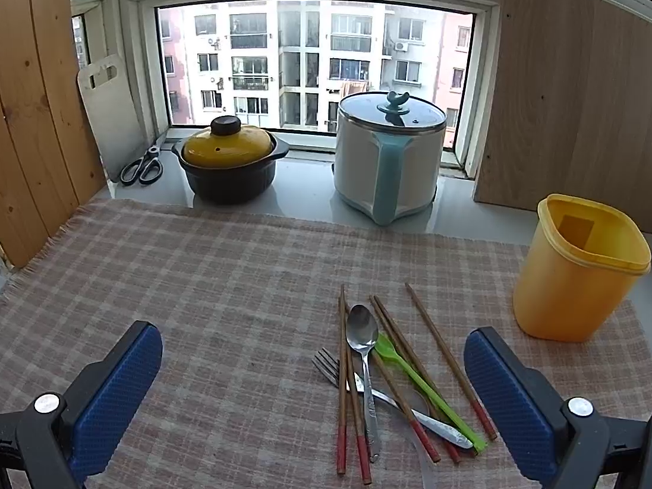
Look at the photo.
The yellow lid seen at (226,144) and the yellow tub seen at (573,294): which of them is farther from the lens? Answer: the yellow lid
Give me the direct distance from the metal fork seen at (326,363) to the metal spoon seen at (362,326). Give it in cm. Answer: about 5.5 centimeters
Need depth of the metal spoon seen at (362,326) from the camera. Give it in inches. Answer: about 14.6 inches
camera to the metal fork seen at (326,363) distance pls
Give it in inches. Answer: about 13.7 inches
